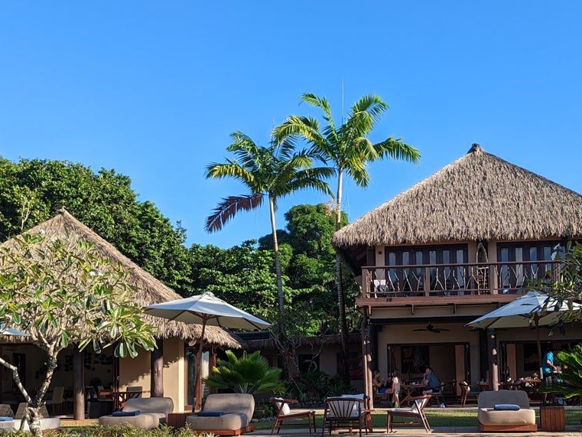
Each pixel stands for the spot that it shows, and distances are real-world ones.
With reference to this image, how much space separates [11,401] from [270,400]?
6069 millimetres

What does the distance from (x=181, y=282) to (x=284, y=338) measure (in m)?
5.65

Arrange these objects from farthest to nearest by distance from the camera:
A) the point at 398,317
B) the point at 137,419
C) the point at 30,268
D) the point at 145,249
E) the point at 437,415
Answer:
the point at 145,249 → the point at 398,317 → the point at 437,415 → the point at 137,419 → the point at 30,268

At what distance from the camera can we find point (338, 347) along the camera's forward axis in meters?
24.8

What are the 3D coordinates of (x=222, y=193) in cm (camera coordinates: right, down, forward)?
(-203, -75, 2471)

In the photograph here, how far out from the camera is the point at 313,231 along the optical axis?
34.0m

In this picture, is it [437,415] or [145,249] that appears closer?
[437,415]

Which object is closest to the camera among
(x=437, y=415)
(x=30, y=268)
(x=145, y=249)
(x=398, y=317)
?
(x=30, y=268)

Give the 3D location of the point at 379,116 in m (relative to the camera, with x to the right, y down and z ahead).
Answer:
(2.65, -2.99, 23.46)

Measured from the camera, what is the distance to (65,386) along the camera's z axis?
20.7 metres

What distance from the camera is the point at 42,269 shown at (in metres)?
10.9

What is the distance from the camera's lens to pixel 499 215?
20.1 metres

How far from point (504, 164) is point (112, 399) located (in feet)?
39.6

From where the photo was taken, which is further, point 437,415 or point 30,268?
point 437,415

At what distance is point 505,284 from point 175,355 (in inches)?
324

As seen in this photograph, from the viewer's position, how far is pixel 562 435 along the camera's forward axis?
1153cm

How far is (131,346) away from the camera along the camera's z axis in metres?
11.4

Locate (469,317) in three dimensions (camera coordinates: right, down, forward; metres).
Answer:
(4.54, 2.53, 19.69)

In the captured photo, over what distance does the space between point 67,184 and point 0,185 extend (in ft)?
7.09

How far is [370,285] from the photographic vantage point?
1912 centimetres

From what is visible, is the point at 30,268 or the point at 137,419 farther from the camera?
the point at 137,419

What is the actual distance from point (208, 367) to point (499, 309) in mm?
10143

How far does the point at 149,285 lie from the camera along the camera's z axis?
18.8 m
